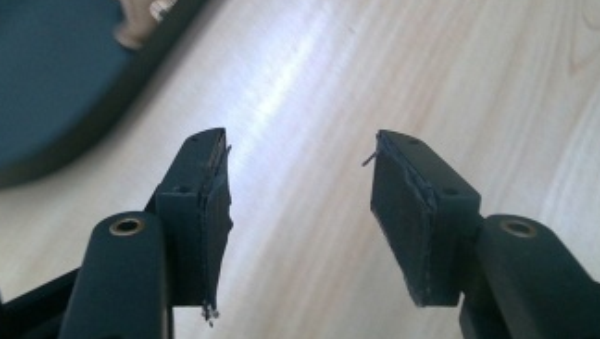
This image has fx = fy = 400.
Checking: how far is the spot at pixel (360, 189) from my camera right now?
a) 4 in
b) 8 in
b)
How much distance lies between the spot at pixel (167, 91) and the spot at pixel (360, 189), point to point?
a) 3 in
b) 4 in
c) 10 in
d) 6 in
b)
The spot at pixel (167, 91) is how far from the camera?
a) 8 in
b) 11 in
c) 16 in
a)
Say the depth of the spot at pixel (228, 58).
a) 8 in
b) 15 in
a)
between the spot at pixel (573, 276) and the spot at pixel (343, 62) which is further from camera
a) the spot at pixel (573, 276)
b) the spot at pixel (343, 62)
b)
